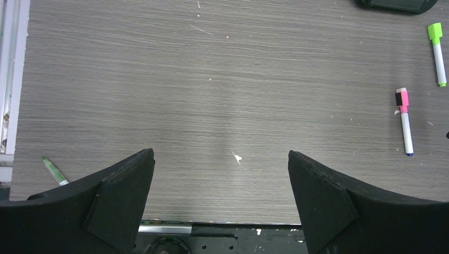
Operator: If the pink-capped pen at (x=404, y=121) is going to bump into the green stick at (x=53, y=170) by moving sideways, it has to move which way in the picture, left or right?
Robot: left
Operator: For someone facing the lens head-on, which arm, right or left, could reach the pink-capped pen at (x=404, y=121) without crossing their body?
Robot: left
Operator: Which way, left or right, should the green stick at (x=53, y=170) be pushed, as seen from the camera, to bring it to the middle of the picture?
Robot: right
